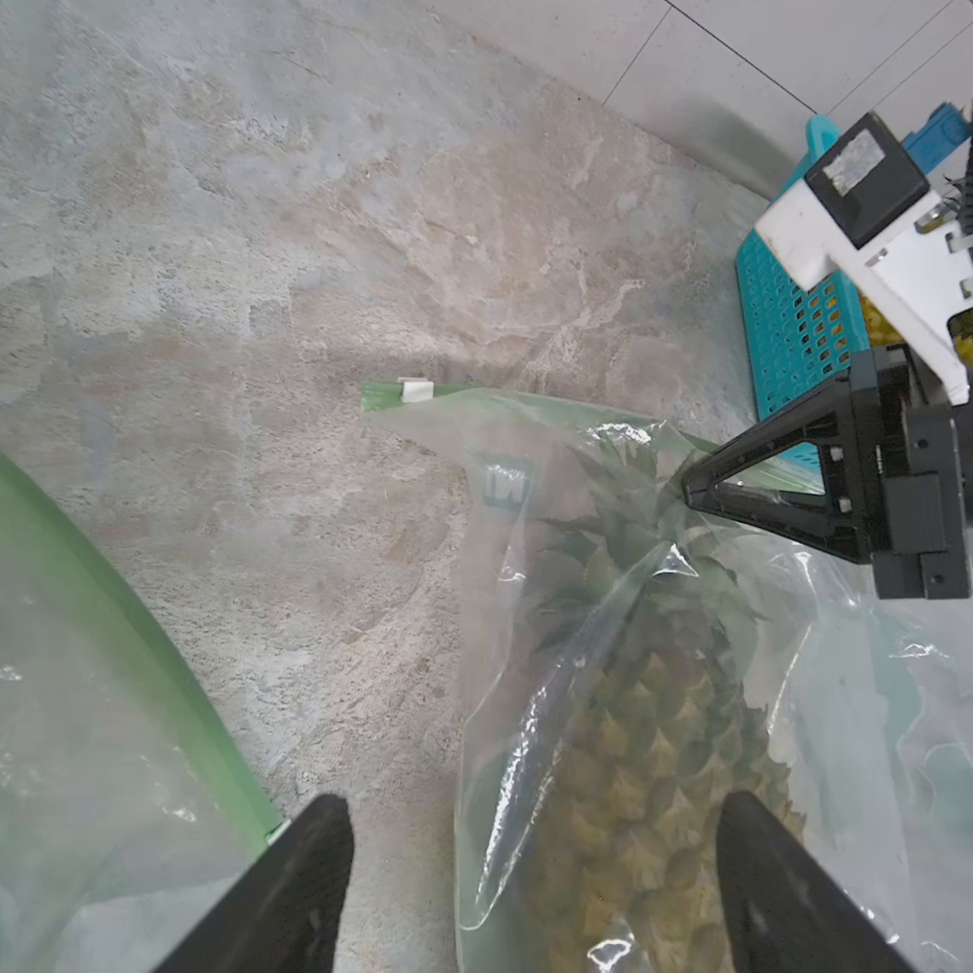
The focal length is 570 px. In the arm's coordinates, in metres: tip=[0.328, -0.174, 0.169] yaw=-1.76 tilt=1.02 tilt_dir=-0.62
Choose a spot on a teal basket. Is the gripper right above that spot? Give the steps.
Teal basket: at (804, 330)
Going straight down, the gripper lands at: (307, 781)
Gap right in the image ≈ 0.287 m
Gap up in the image ≈ 0.268 m
Image right, in the arm's axes = (cos(yaw), sin(yaw)) = (cos(-1.76), sin(-1.76)) = (-0.188, -0.982)
Image up, in the arm's axes = (-sin(yaw), cos(yaw)) = (0.982, -0.188)
Move = gap right × image right + gap up × image up = 0.287 × (-0.188, -0.982) + 0.268 × (0.982, -0.188) = (0.209, -0.332) m
New position = tip + move = (0.328, -0.174) + (0.209, -0.332) = (0.537, -0.506) m
Length of the move = √(0.209² + (-0.332)²) = 0.392 m
Lined up (within 0.02 m)? 0.392 ≥ 0.02, so no
